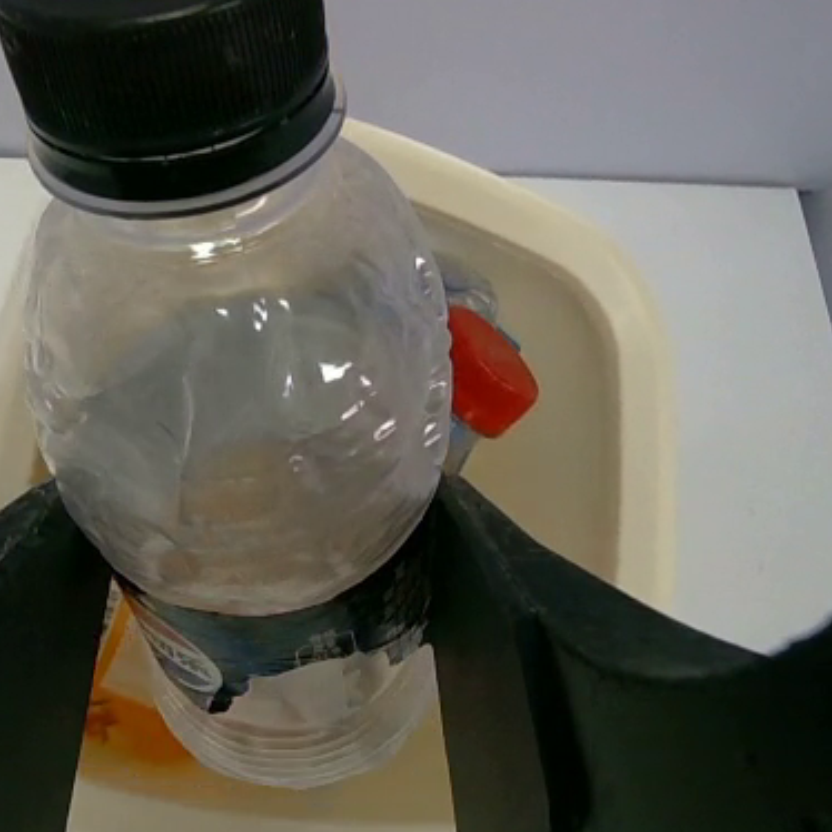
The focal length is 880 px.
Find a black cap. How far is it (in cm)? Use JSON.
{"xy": [161, 21], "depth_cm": 7.5}
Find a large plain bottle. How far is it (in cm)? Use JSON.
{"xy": [241, 341], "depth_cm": 9.5}
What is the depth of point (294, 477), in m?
0.101
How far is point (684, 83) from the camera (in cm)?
51.9
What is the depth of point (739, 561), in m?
0.632
